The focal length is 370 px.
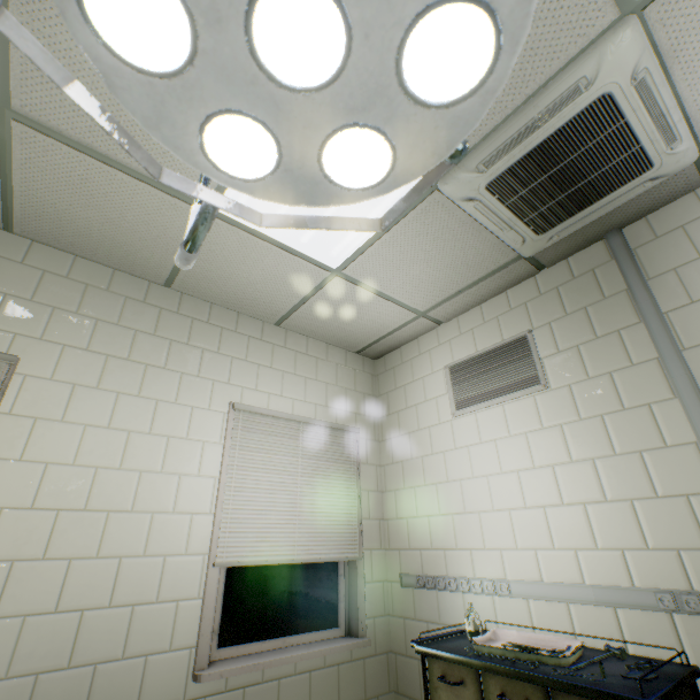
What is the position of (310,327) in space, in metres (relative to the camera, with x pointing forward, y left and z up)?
(3.59, 0.38, 0.22)

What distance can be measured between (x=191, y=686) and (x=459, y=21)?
3.14m

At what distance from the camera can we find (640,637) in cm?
192

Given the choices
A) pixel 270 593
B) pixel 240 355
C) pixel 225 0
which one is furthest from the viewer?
pixel 240 355

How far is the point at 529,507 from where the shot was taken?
99.2 inches

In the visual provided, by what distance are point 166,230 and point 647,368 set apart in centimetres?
316

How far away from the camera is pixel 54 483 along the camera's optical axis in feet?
6.94

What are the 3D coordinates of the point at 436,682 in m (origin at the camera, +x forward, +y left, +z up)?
(1.91, -0.45, -1.74)

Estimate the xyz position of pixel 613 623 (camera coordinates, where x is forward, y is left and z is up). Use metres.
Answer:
(2.02, -1.44, -1.49)

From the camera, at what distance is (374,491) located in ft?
11.7

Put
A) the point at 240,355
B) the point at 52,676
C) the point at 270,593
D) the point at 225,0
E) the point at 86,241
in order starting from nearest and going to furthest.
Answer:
1. the point at 225,0
2. the point at 52,676
3. the point at 86,241
4. the point at 270,593
5. the point at 240,355

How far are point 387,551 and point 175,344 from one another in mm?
2606

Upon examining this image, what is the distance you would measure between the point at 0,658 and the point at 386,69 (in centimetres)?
285

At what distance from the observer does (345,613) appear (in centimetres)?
301

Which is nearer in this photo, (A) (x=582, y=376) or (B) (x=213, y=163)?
(B) (x=213, y=163)

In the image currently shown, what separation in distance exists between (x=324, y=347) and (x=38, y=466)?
2.45 meters

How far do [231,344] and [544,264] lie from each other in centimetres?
263

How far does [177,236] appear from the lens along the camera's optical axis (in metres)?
2.51

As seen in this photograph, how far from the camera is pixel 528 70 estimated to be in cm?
169

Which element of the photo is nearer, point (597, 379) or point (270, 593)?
point (597, 379)

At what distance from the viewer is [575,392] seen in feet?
8.20

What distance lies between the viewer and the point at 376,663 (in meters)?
2.92

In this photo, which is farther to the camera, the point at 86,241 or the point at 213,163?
the point at 86,241
